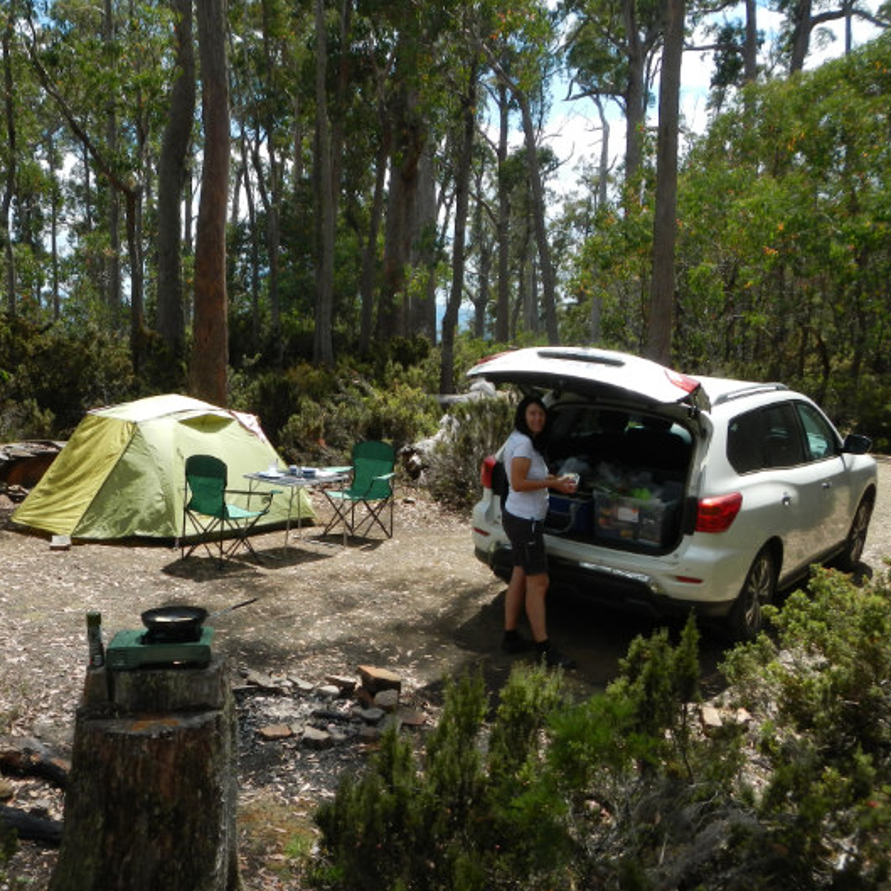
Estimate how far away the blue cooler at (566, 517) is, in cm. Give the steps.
Edge pixels: (547, 515), (592, 515)
Real size ~ 29.0 cm
Size in pixels = 592 - 547 = 45 px
Focal length ~ 870 px
Distance from the camera = focal length * real size / size in pixels = 870 * 29.0 / 45 = 560.7 cm
